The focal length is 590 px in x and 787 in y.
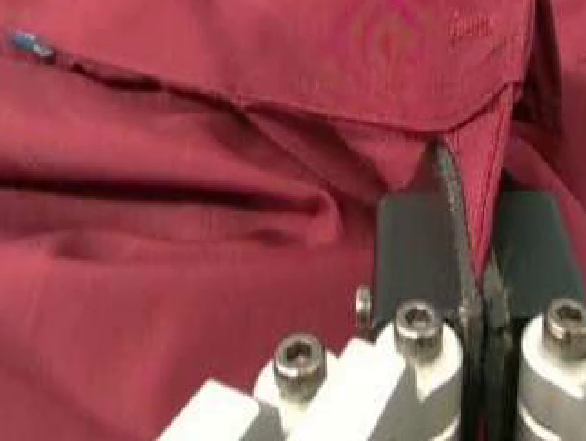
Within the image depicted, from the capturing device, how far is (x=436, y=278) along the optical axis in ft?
0.326

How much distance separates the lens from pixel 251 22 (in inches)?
7.25

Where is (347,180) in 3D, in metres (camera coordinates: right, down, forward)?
(0.016, -0.009, 0.169)

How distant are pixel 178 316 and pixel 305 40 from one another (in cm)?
6.7

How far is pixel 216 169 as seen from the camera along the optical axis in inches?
7.20

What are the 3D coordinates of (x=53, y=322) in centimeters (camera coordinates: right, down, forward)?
(-6.2, 2.0, 17.1)

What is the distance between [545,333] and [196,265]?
0.343 ft

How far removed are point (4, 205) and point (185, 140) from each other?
0.062m

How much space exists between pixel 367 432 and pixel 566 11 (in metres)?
0.167

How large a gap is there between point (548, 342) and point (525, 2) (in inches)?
2.78

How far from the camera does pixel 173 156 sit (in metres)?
0.188

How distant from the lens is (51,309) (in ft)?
0.562

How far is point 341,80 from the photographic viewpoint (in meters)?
0.163

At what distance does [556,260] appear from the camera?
9.7 cm

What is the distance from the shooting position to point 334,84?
0.540 feet

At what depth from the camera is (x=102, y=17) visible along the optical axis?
21.3 cm

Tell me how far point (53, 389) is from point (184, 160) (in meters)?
0.058

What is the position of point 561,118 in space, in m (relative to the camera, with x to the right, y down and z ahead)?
(0.080, -0.023, 0.164)
